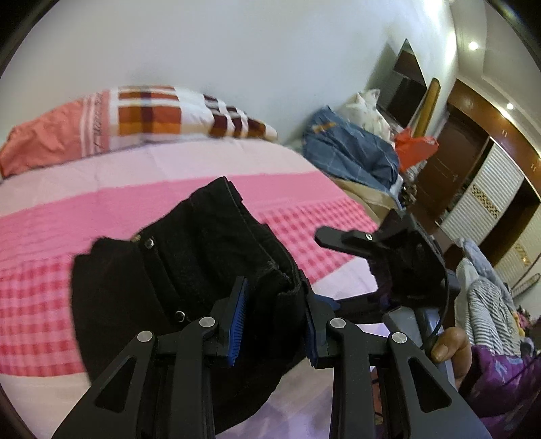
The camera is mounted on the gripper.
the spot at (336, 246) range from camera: 15.3 centimeters.
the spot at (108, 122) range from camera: 30.7 centimeters.
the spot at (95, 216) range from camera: 23.6 centimeters.
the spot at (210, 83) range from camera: 53.2 centimeters.
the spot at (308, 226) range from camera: 41.2 centimeters.
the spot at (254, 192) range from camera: 42.7 centimeters.
